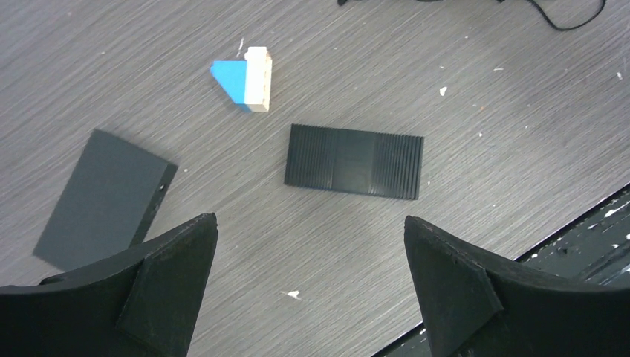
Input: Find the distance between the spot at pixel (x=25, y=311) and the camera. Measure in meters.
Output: About 0.051 meters
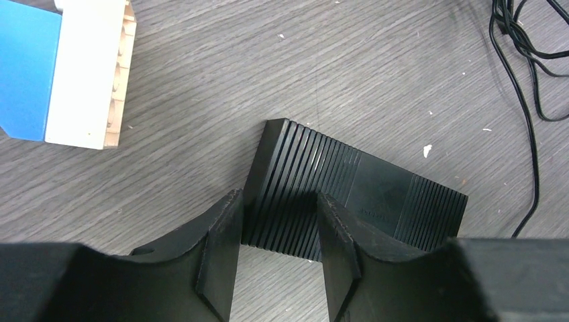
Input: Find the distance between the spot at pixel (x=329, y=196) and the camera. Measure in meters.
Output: About 0.130 meters
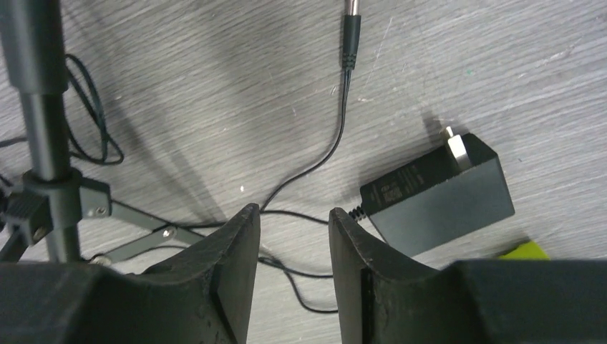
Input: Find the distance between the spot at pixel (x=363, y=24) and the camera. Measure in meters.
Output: About 0.157 meters
